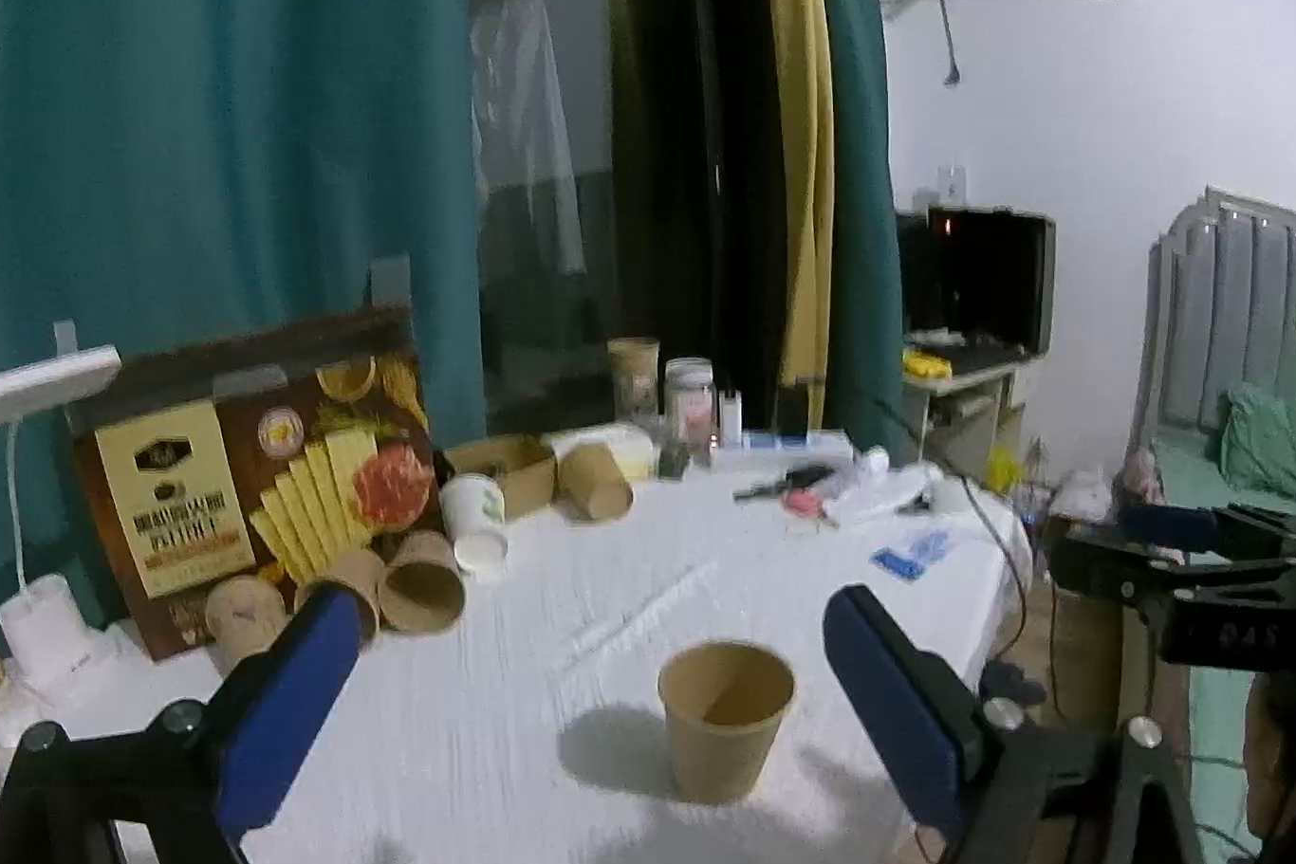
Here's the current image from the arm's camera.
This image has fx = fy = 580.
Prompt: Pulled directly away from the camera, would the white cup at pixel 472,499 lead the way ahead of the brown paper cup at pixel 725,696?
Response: yes

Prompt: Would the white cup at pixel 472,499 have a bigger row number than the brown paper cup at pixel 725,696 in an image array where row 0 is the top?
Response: no

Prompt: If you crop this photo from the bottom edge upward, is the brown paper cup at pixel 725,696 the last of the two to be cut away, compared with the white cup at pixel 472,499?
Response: no

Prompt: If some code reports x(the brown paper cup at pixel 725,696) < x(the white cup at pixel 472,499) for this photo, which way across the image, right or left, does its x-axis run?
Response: left

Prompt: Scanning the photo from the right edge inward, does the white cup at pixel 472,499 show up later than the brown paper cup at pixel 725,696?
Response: yes

